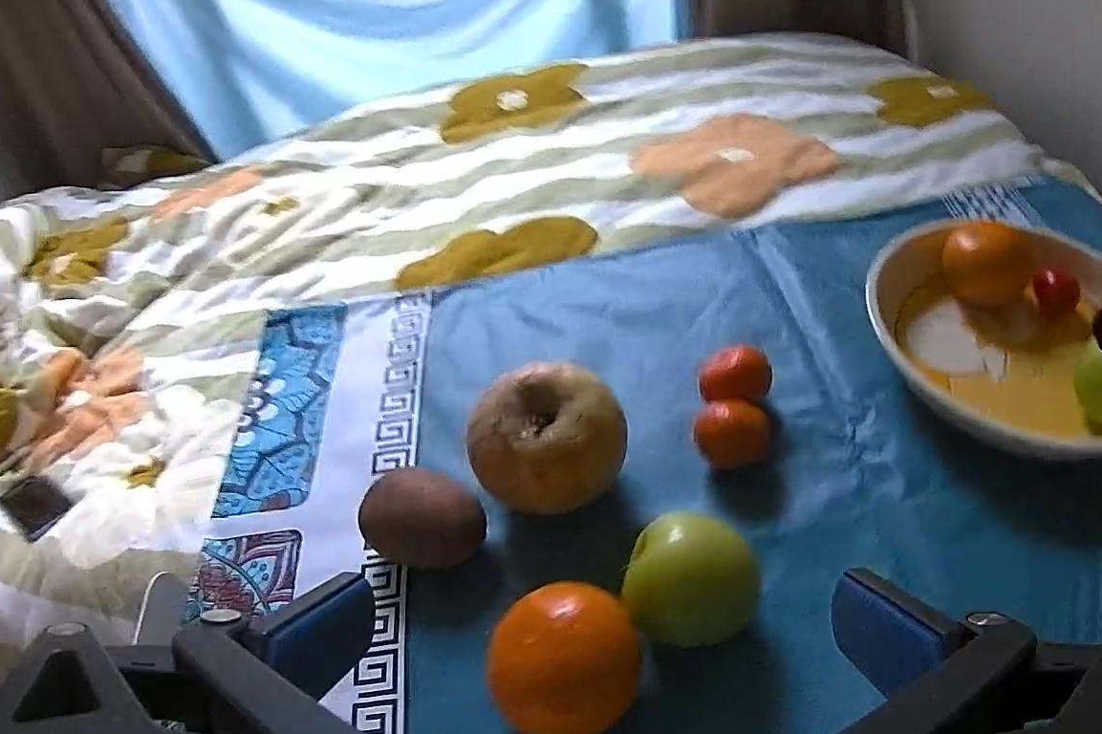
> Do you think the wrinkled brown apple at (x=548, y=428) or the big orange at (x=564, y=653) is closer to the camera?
The big orange is the nearer one.
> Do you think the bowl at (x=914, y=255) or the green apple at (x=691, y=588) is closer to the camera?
The green apple is the nearer one.
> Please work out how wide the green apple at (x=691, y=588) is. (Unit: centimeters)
I'd put it at 5.3 centimeters.
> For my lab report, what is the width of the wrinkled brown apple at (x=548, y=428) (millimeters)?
Around 72 millimeters across.
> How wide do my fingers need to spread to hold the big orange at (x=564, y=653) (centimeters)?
That'd be about 5.9 centimeters.
